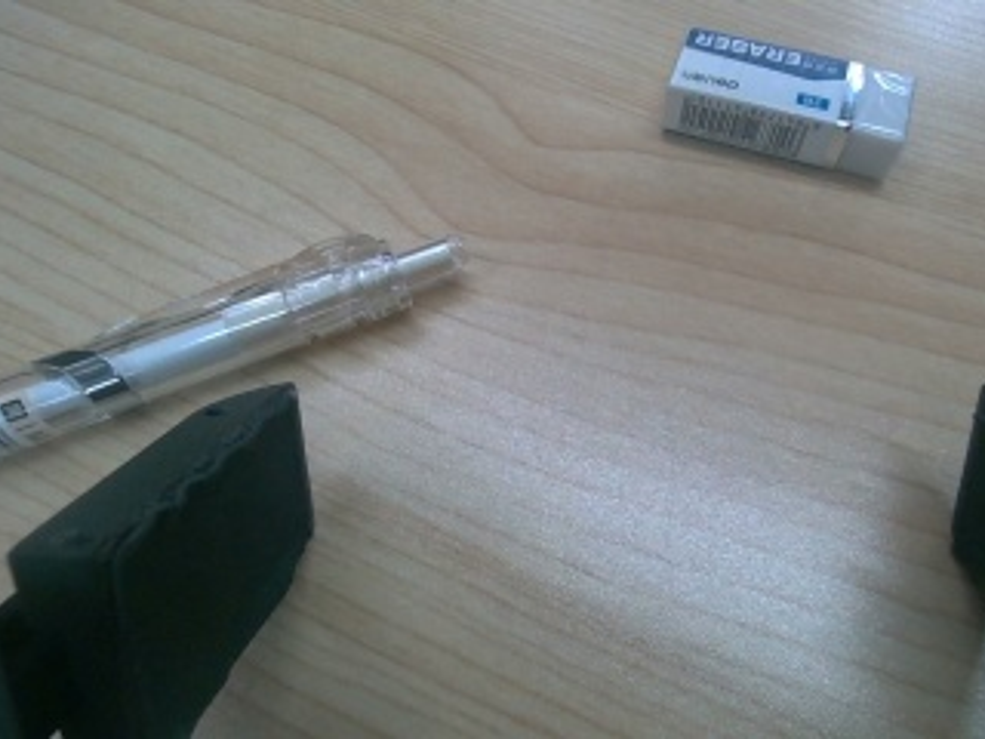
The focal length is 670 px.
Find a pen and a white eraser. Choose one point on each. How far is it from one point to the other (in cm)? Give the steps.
Pen: at (343, 284), depth ≈ 10.5 cm
White eraser: at (771, 100), depth ≈ 12.0 cm
Gap in the image plane ≈ 8.0 cm
Depth gap = 12.0 − 10.5 = 1.5 cm
Distance = √(gap in the image plane² + depth gap²) = √(8.0² + 1.5²) = 8.1 cm
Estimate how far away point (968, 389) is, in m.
0.107
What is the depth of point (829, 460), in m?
0.103
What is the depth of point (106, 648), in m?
0.051
